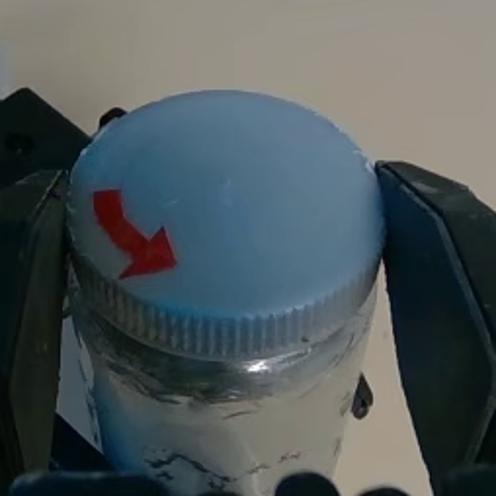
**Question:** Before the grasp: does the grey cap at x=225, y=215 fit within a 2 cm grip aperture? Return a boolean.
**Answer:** False

